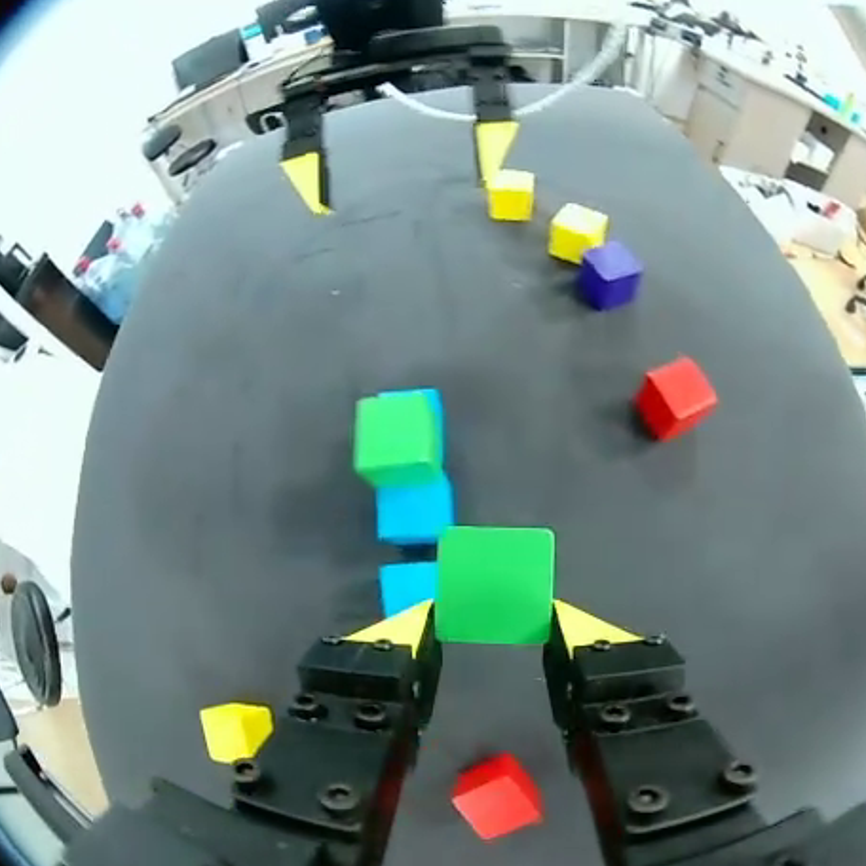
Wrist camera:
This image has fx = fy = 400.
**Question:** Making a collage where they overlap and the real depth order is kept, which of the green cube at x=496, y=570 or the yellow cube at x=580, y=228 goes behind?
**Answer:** the yellow cube

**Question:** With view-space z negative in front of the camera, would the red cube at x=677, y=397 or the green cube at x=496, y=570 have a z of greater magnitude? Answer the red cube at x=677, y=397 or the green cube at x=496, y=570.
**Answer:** the red cube

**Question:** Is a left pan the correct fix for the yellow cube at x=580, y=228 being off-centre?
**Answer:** no

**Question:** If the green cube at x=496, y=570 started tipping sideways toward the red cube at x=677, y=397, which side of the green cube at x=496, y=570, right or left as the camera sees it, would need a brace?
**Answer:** right

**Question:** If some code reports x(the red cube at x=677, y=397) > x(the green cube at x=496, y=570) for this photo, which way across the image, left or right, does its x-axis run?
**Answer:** right

